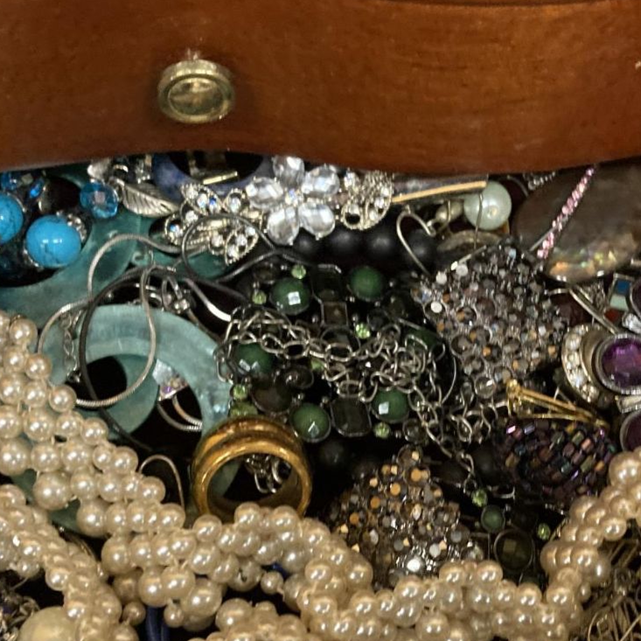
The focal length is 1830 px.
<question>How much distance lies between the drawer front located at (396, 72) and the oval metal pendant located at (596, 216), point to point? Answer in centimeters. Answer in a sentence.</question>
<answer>A straight line from the drawer front located at (396, 72) to the oval metal pendant located at (596, 216) would be 7 cm long.</answer>
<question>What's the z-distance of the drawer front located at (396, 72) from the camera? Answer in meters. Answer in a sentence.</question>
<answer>The drawer front located at (396, 72) has a depth from the camera of 0.32 m.</answer>
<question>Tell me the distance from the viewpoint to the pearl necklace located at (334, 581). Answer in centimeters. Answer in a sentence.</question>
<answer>The depth of the pearl necklace located at (334, 581) is 33 cm.</answer>
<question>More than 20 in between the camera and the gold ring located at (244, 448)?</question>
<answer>nope</answer>
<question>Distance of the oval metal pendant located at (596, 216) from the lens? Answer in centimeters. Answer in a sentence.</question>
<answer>The camera is separated from the oval metal pendant located at (596, 216) by 38 cm.</answer>
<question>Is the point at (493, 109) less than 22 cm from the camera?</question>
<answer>nope</answer>
